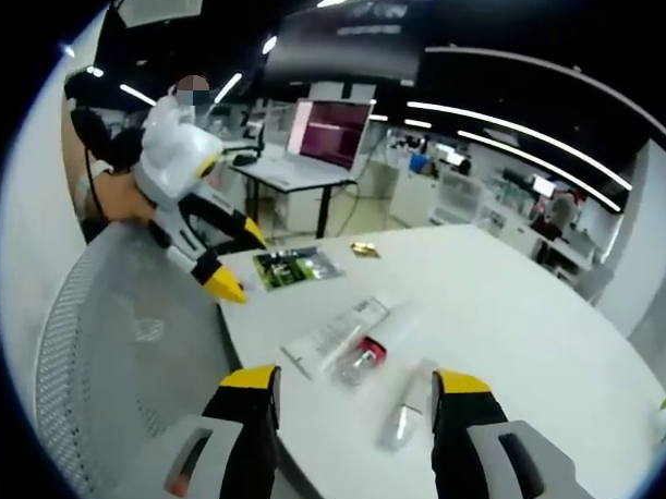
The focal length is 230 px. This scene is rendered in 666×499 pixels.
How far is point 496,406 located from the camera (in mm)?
56

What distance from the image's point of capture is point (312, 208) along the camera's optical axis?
2.117m

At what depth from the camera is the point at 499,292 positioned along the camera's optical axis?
49.1 cm

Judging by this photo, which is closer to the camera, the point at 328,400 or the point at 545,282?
the point at 328,400

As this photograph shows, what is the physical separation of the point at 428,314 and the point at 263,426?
38.5 cm

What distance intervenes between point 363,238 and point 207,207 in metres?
0.447

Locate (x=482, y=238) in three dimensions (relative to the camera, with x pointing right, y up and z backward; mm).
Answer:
(672, 62, -889)

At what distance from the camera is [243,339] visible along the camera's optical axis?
0.278 meters

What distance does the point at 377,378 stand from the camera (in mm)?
255

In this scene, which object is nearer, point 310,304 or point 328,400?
point 328,400

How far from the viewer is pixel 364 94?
369.1cm

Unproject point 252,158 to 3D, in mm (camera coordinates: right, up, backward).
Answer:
(-272, 306, -699)

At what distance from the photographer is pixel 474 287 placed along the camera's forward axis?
49.5 cm

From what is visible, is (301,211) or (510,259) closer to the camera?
(510,259)

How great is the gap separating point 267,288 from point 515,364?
465mm

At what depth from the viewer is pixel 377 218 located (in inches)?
117.37

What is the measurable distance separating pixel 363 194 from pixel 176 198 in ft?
11.676

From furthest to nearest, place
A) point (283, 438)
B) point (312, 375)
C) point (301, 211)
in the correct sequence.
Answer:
1. point (301, 211)
2. point (312, 375)
3. point (283, 438)

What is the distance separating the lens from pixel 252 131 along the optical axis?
1.235 metres

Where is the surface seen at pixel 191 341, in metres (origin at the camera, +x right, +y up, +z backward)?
(-0.193, -0.118, -0.249)

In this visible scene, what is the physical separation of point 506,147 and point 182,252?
192.68 inches

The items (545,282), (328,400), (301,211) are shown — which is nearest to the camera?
(328,400)

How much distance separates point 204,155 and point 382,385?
0.325 meters
